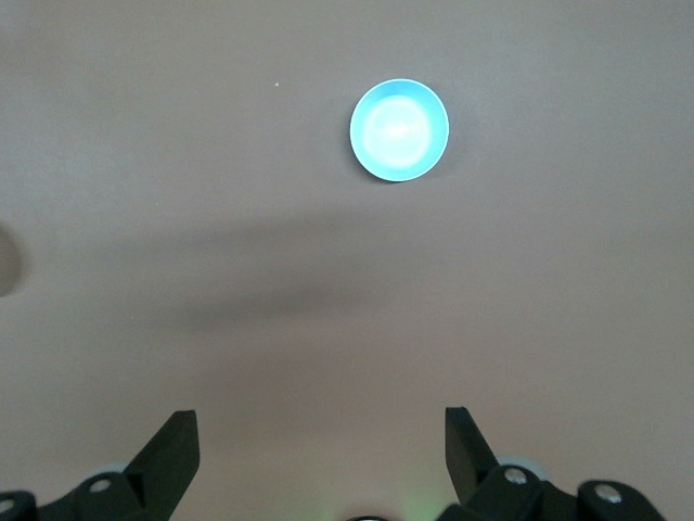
If you measured straight from the spot at (330, 325) to the blue bowl near (399, 128) with a ruler, what would you get? Answer in a sentence. Measured in 3D, the distance from the spot at (330, 325) to the blue bowl near (399, 128) is 28.8 cm.
Not the pixel distance, the real one: how far is the spot at (330, 170) from the spot at (392, 435)? Answer in a sentence. The distance of the spot at (330, 170) from the spot at (392, 435) is about 41.2 cm.
The spot at (81, 354) is it farther from camera than the blue bowl near (399, 128)? True or false? True
How far is the spot at (137, 151) away from the spot at (491, 181)? Answer in a sentence. As the crow flies, the spot at (137, 151) to the spot at (491, 181) is 47.8 cm.
does the spot at (137, 151) sit further than 70 cm away from the lens
True or false? False
In this picture, how far from the camera is the spot at (491, 181)? Answer in a sentence. The range from the camera to the spot at (491, 181) is 55.6 cm.
